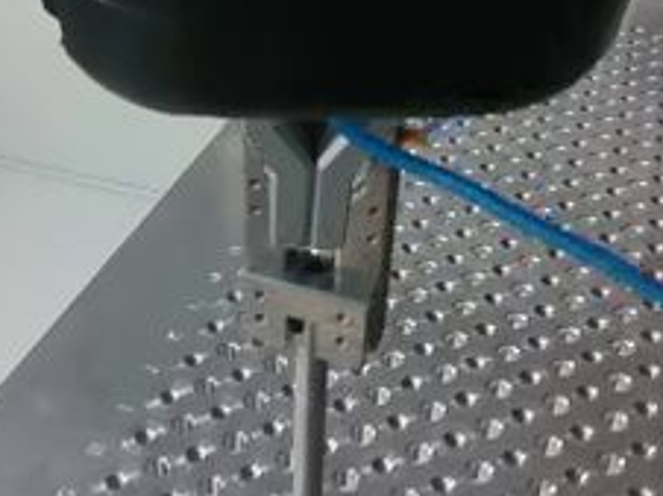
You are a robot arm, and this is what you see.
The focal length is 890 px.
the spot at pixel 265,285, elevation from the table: 12.0 cm
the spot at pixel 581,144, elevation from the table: 0.0 cm
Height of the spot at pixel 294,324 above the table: 10.8 cm
